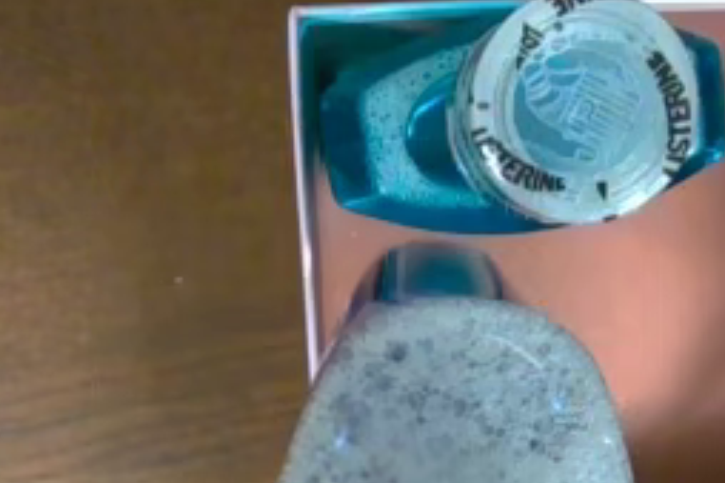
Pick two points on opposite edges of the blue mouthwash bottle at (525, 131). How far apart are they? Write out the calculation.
True span ~ 2.8 cm
Edges: (510, 15), (538, 228)
Span in the image = sqrt((538 - 510)**2 + (228 - 15)**2) = 215 px
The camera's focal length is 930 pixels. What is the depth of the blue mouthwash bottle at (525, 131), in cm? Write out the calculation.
Depth = focal length * true span / span in the image = 930 * 2.8 / 215 = 12.1 cm
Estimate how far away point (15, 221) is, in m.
0.288
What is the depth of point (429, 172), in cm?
16.2
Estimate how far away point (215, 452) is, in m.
0.306
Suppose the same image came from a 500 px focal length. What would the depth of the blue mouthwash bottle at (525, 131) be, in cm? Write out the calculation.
Depth = focal length * true span / span in the image = 500 * 2.8 / 215 = 6.5 cm
